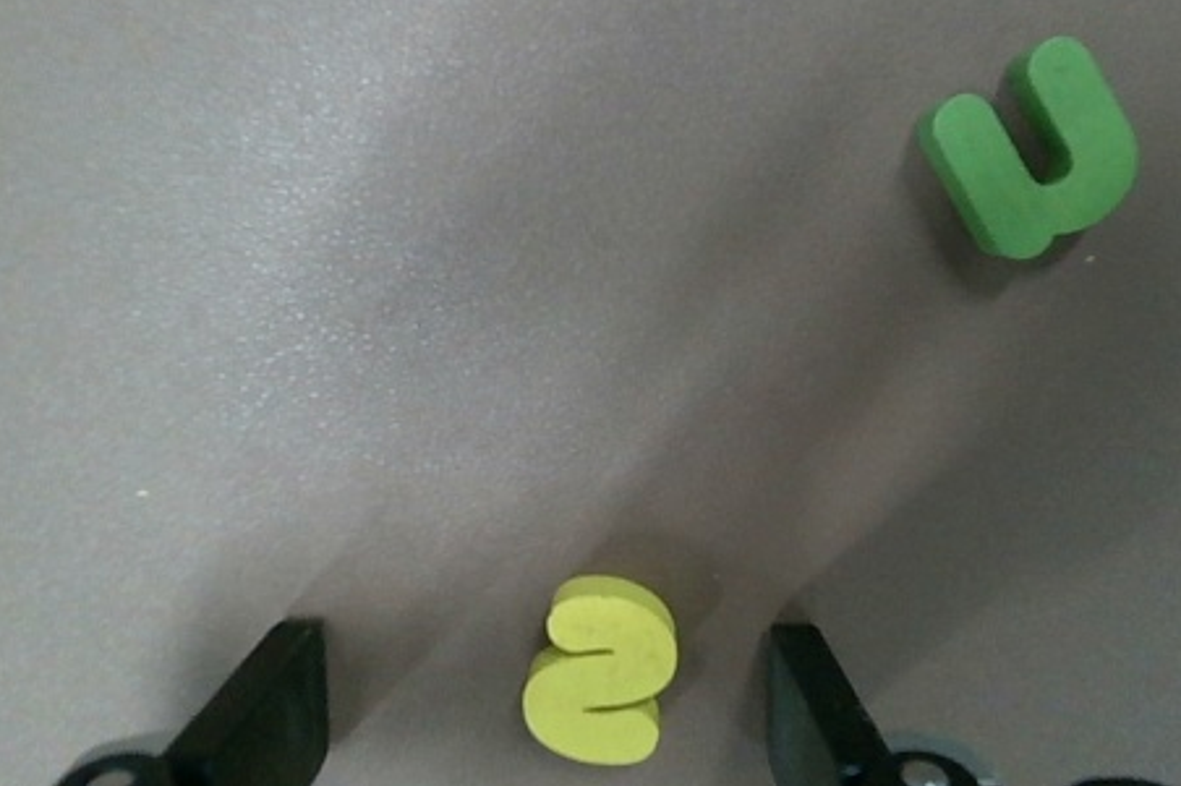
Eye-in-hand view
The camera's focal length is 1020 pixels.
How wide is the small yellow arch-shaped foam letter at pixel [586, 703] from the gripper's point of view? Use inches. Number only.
0.7
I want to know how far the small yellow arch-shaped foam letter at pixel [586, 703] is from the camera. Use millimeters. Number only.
142
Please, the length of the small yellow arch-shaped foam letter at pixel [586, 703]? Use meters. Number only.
0.026
